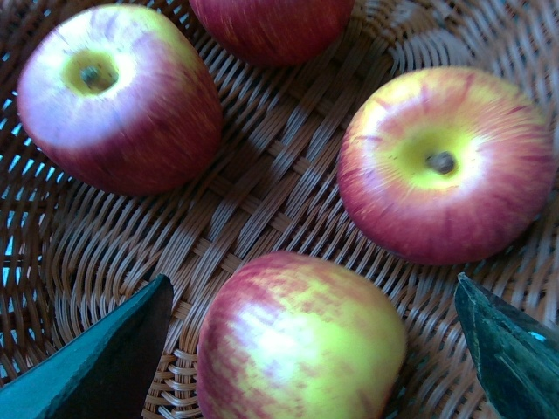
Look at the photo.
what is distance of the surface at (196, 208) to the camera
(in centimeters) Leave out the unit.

16.9

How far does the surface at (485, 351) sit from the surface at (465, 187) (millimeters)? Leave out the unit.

48

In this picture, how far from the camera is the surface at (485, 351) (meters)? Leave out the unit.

0.086

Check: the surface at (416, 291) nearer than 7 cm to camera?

no

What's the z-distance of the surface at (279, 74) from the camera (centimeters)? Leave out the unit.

18.1

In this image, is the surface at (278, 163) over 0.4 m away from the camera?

no

